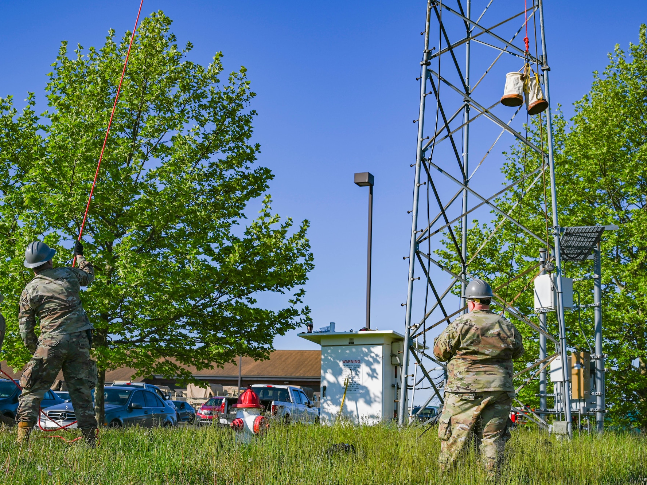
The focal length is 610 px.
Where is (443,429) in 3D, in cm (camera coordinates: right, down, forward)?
(100, 156, 511)

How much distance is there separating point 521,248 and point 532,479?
1516 cm

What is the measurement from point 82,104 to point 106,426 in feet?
24.2

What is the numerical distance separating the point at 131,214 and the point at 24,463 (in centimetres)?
881

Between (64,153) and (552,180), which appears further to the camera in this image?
(64,153)

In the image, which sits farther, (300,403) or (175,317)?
(300,403)

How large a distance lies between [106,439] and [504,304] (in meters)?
5.63

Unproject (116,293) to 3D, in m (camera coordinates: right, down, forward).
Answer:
(-4.03, 0.99, 11.89)

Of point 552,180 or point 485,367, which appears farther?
point 552,180

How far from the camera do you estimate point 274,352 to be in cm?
4820

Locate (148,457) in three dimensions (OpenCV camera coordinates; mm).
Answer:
(-1468, 1804, 5119)

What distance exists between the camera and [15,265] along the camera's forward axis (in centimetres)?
1125

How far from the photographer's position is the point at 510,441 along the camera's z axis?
21.3 feet

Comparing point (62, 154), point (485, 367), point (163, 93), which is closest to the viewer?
point (485, 367)

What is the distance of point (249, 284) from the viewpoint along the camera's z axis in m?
13.8

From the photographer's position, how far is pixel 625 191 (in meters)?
18.3

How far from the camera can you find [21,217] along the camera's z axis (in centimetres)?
1180

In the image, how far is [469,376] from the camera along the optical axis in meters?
5.02

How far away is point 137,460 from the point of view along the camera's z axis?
4.85 metres

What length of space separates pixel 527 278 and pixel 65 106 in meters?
13.3

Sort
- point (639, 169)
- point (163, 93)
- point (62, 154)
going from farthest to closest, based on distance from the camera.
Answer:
point (639, 169), point (163, 93), point (62, 154)

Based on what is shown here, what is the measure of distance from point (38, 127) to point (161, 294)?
5141 millimetres

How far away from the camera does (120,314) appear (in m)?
12.8
